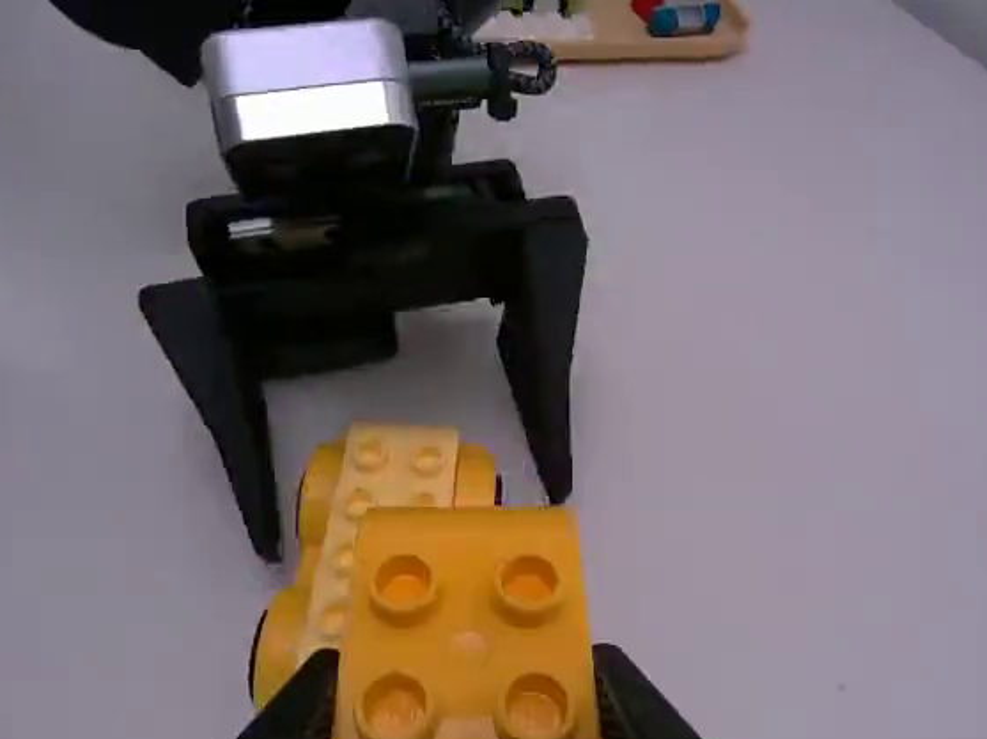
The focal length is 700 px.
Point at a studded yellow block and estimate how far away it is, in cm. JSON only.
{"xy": [468, 725], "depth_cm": 8.1}
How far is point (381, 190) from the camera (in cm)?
19.6
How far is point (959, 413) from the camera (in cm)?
26.2
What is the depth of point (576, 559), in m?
0.094
